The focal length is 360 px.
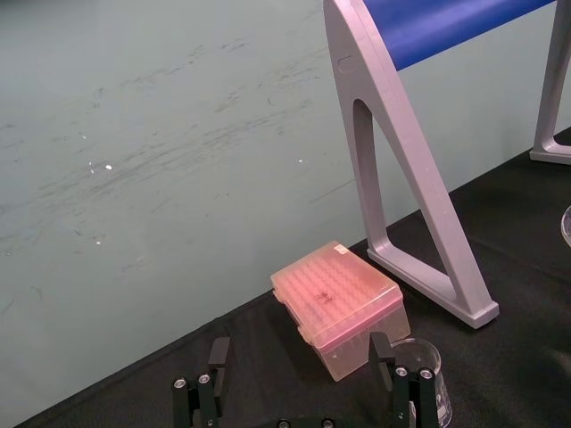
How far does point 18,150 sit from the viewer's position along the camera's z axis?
0.566m

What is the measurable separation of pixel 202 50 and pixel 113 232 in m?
0.362

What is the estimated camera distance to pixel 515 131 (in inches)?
33.53

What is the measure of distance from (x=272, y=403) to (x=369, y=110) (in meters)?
0.258

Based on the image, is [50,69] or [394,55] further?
[50,69]

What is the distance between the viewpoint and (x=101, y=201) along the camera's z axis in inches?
24.61

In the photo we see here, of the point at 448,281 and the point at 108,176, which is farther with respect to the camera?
the point at 108,176

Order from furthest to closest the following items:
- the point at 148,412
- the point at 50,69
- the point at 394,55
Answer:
the point at 50,69, the point at 148,412, the point at 394,55

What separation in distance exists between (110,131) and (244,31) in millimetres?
288

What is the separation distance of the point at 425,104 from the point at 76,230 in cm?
73.1

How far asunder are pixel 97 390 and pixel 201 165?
39.3cm

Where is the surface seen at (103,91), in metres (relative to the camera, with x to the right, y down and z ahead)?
(-0.305, -0.202, 0.578)

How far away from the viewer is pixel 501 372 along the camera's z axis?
23.3cm

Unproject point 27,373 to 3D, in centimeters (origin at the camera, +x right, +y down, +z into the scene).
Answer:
(-51.2, 31.2, 68.7)

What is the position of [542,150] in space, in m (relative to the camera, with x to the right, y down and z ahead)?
(0.303, -0.076, 0.418)

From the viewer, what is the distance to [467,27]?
270 millimetres

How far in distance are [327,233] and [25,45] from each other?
2.026 ft

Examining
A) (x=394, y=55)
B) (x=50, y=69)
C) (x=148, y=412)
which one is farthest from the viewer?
(x=50, y=69)

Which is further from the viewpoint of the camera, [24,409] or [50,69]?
[24,409]

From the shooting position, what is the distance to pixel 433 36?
0.269m

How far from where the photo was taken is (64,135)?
0.580m

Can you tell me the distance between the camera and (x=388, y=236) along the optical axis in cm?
41.6

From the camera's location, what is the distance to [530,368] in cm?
22.8
